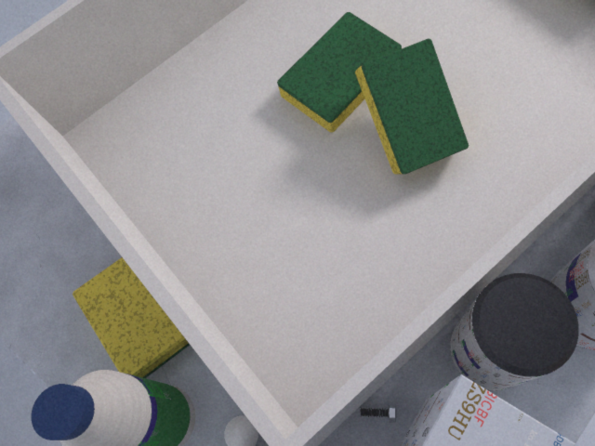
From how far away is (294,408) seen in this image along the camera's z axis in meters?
0.464

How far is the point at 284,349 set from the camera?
0.482 meters

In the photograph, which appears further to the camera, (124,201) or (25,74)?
(124,201)

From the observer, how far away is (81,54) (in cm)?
52.9

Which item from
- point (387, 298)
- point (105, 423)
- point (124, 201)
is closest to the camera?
point (105, 423)

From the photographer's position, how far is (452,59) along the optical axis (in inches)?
22.13

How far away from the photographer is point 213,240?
52.6 cm

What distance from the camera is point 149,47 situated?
0.577 meters

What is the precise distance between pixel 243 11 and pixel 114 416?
438 mm

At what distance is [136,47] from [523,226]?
404mm

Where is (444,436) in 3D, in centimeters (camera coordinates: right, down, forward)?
(6.7, 9.6, 25.3)

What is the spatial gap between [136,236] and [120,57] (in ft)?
0.641

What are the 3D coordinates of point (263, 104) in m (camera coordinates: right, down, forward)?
(-0.034, -0.119, 0.571)

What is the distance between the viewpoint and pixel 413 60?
48.4 centimetres

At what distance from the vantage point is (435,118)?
490mm

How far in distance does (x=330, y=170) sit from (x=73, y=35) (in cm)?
25.6

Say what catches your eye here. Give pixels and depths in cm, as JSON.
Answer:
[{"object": "sponge", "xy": [412, 107], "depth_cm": 48.7}, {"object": "bolt", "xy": [380, 413], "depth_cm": 44.9}]
